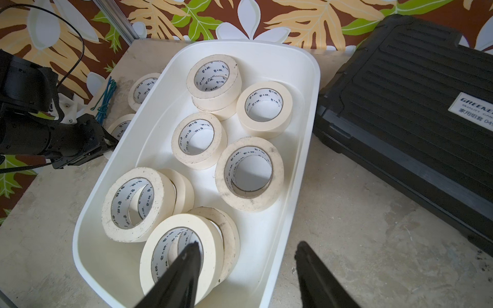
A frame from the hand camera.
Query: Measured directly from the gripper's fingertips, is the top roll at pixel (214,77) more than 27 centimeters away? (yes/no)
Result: yes
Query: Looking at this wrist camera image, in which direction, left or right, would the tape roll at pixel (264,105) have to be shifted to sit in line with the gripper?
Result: left
